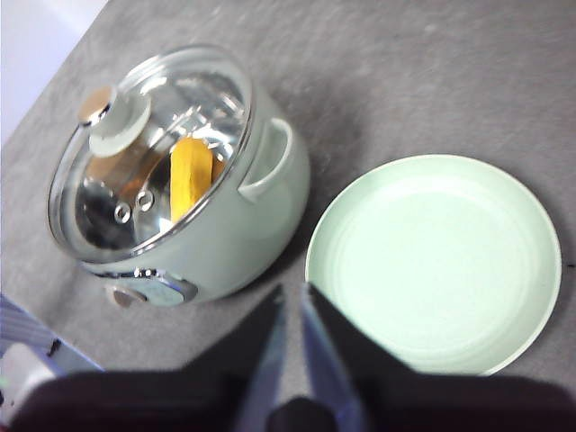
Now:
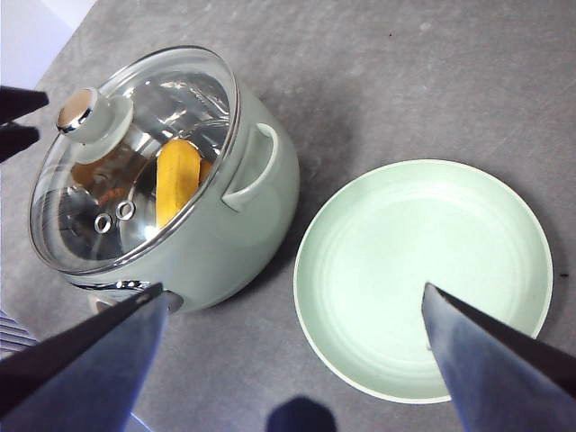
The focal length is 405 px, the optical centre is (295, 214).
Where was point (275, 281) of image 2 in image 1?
[287, 273]
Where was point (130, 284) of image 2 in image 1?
[147, 273]
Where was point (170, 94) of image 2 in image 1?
[185, 92]
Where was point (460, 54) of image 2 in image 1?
[466, 54]
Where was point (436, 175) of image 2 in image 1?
[444, 169]
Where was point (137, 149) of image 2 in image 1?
[151, 145]
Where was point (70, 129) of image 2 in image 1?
[90, 123]
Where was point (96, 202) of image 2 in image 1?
[111, 194]
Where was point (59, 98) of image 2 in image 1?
[70, 98]
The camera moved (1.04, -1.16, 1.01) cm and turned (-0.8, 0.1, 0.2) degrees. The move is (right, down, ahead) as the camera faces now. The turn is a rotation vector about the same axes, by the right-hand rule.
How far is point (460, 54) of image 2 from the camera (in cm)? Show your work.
Match in image 1: (466, 54)
Lens distortion: small
With the camera's turn undone = (466, 54) rotated by (0.8, -0.1, -0.2) degrees = (466, 47)
Disparity in y = 47 - 54 = -7 px, too small to triangulate
Depth by eye ≈ 43.0 cm
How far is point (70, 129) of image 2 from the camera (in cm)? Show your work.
Match in image 1: (90, 123)
Lens distortion: small
With the camera's turn undone = (90, 123) rotated by (0.8, -0.1, -0.2) degrees = (88, 118)
Disparity in x = 88 - 70 = 18 px
Pixels from centre = 88 - 295 = -207 px
Depth = (focal length × move right - pixels from centre × move ahead) / disparity = (405 × 1.04 - (-207) × 1.01) / 18 = (421.2 - (-209.07)) / 18 = 630.27 / 18 = 35.0 cm
